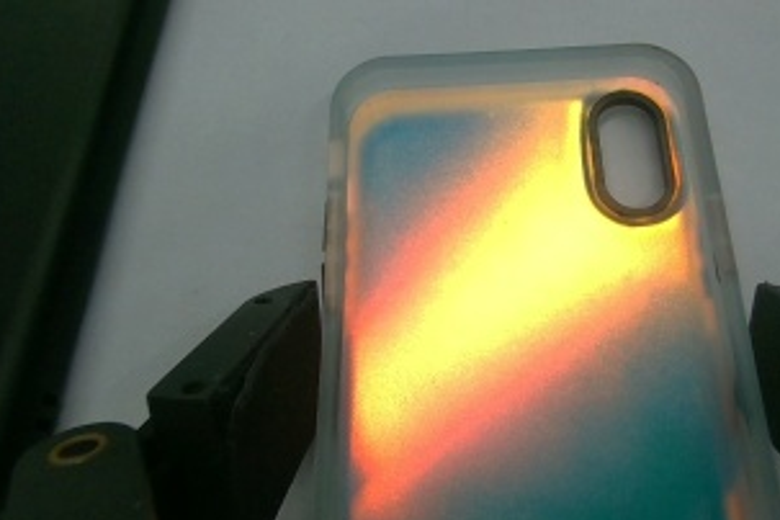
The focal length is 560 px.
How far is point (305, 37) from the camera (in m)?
0.131
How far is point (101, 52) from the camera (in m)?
0.119
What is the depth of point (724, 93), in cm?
12.7
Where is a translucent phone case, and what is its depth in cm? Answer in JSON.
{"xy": [547, 480], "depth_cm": 8.1}
